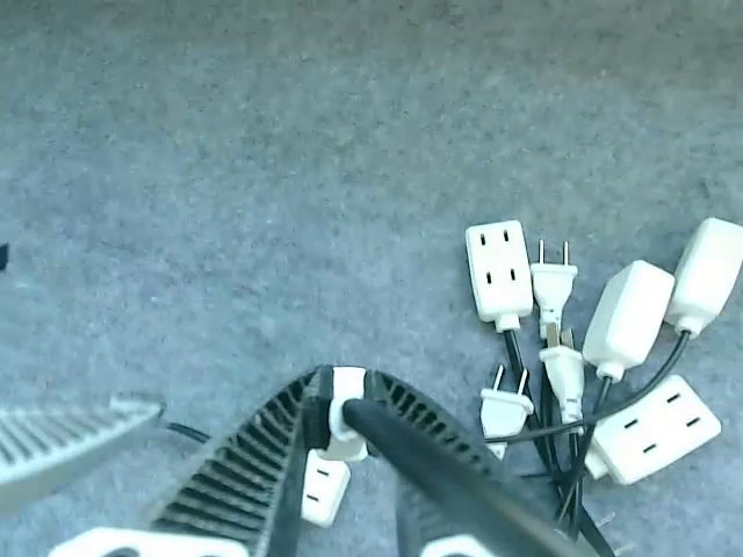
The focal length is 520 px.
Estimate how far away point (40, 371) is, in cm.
32.1
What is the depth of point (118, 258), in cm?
33.9
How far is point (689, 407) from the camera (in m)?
0.225
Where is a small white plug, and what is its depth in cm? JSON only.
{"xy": [550, 279], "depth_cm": 26.6}
